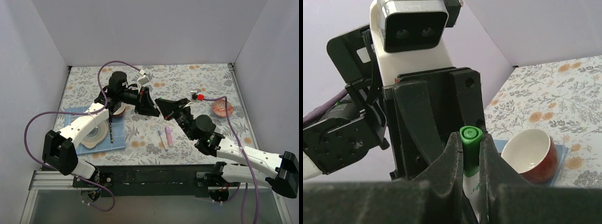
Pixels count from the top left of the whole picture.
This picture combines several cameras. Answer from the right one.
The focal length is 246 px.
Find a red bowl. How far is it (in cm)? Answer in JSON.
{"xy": [527, 156], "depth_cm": 52.6}
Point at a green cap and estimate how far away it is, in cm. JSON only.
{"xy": [471, 143], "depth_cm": 12.6}
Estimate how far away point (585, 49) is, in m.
0.722
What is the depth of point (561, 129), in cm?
56.9
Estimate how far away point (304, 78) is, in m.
0.596
